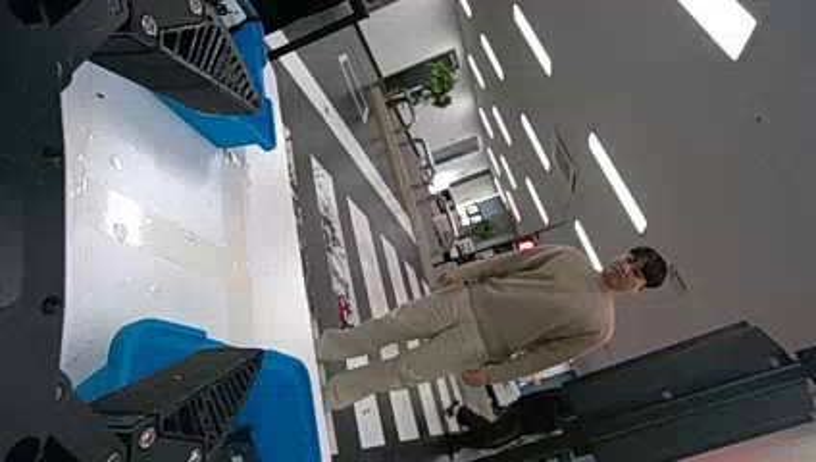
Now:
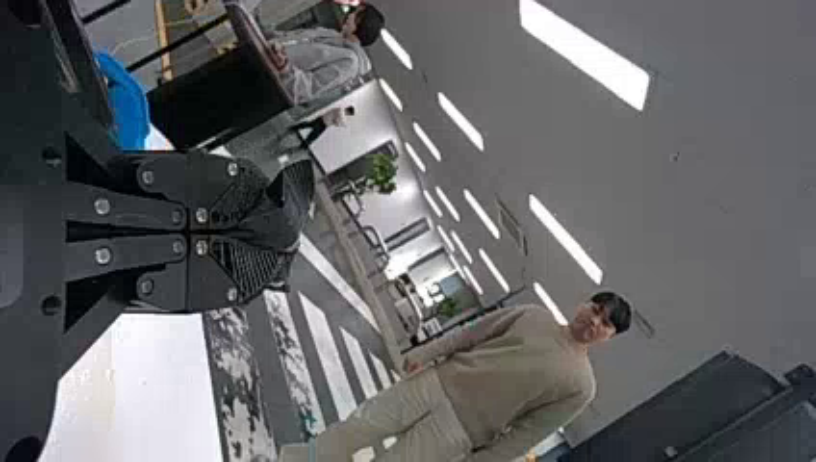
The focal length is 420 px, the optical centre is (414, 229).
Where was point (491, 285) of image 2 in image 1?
[531, 215]
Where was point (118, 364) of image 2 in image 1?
[250, 259]
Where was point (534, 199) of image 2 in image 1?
[593, 137]
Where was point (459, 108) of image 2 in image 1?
[532, 26]
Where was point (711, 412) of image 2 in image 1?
[714, 371]
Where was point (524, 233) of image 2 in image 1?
[575, 170]
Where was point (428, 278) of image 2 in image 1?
[469, 197]
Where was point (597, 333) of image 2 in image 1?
[625, 281]
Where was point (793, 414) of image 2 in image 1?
[793, 386]
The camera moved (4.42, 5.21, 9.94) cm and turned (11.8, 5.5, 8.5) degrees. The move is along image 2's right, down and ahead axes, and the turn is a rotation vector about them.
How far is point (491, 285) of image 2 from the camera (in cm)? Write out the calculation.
Match in image 1: (531, 215)
Lens distortion: small
Corrected for the turn = (531, 215) rotated by (-11.8, -5.5, -8.5) degrees = (493, 287)
Parallax in x = 493 - 491 = 2 px, too small to triangulate
Depth by eye ≈ 736.0 cm
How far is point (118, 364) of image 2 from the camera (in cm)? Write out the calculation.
Match in image 1: (250, 259)
Lens distortion: small
Corrected for the turn = (250, 259) rotated by (-11.8, -5.5, -8.5) degrees = (207, 381)
Parallax in x = 207 - 118 = 89 px
Pixels from centre = 207 - 414 = -207 px
Depth = (focal length · move right - pixels from centre · move ahead) / parallax = (420 · 4.42 - (-207) · 9.94) / 89 = (1856.4 - (-2057.58)) / 89 = 3913.98 / 89 = 44.0 cm
